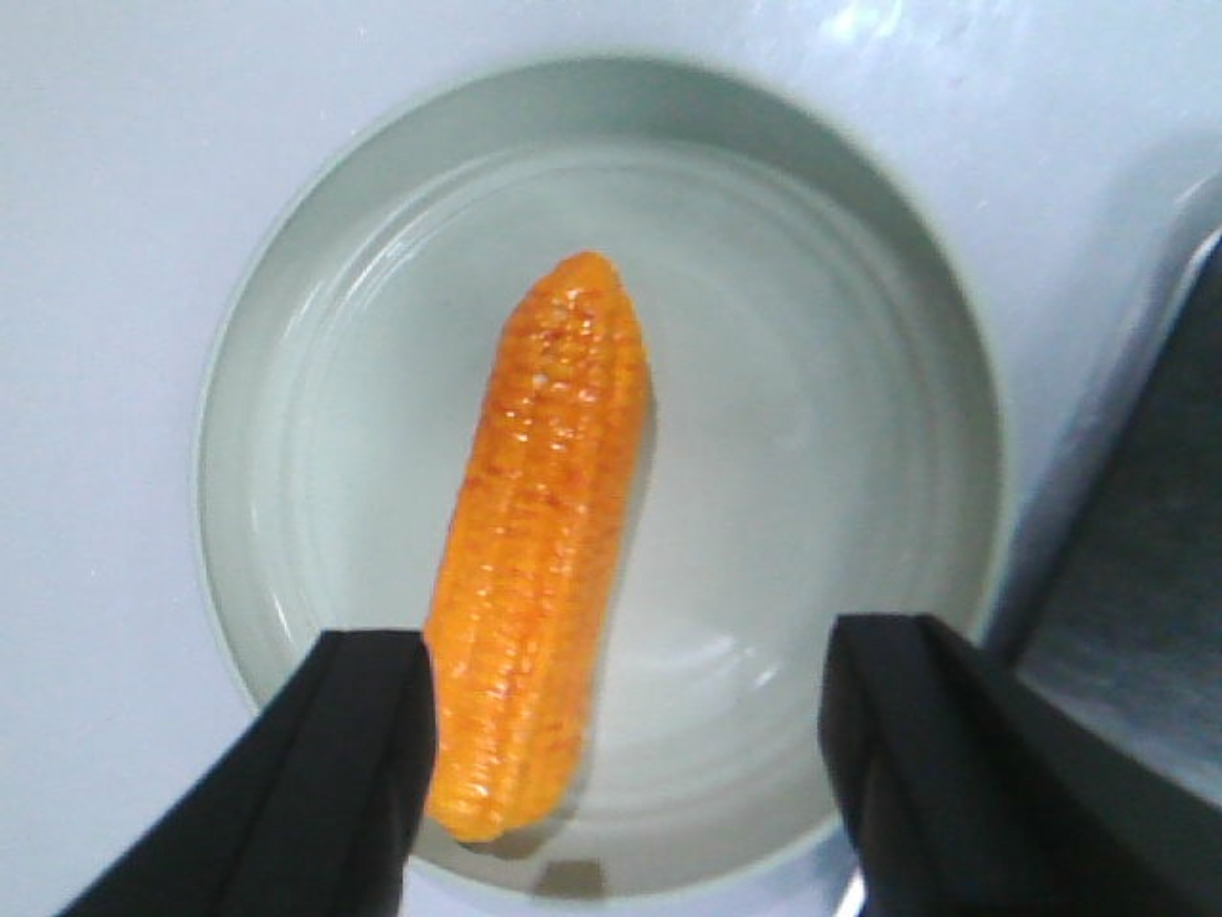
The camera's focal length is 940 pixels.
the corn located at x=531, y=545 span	13.0 centimetres
